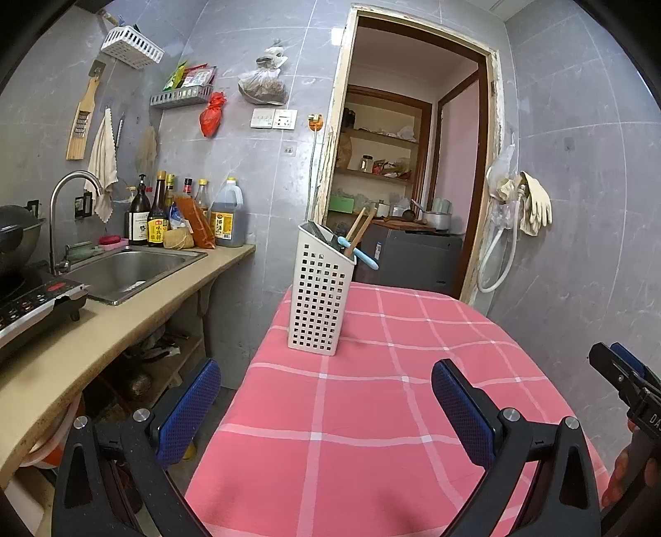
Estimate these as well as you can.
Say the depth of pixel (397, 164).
About 206.4 cm.
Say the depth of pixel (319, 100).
About 77.7 cm.
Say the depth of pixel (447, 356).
About 37.4 cm.
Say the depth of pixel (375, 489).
About 14.4 cm.
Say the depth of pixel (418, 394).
About 26.8 cm.
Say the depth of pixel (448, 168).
About 159.8 cm.
